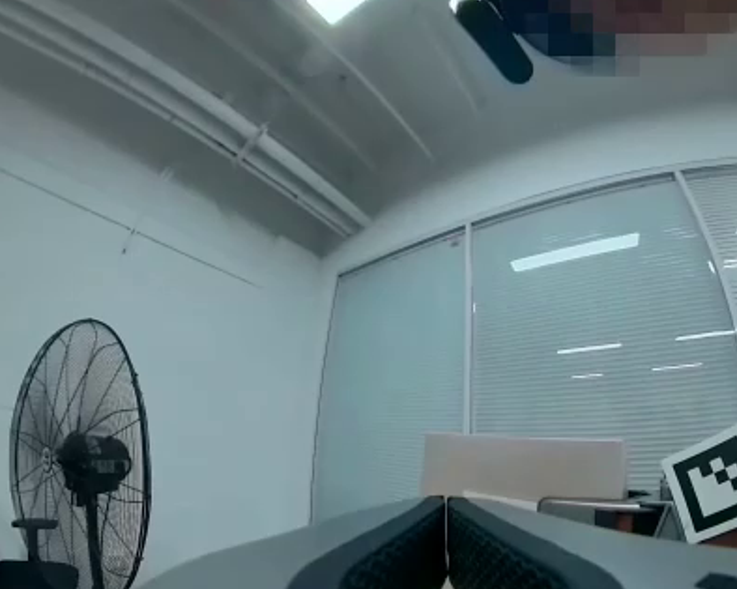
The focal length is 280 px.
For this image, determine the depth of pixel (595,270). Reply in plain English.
0.99 meters, roughly.

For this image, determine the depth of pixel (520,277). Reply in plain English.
1.24 meters, roughly.

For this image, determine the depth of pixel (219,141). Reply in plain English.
1.75 meters, roughly.

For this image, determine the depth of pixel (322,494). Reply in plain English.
1.56 meters, roughly.

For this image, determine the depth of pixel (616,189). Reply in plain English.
1.07 meters, roughly.

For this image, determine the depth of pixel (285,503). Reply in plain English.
1.61 meters, roughly.

